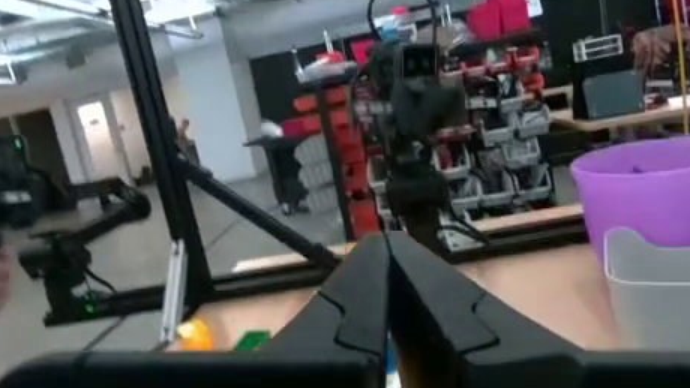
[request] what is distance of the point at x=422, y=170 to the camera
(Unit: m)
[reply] roughly 0.707m
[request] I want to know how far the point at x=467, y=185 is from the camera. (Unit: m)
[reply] roughly 2.358m
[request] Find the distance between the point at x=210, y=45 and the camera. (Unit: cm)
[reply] roughly 464.5cm
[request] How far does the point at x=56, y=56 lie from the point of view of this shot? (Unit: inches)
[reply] roughly 169.5in
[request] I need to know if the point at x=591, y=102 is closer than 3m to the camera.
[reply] yes
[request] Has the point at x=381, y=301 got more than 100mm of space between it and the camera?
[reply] no
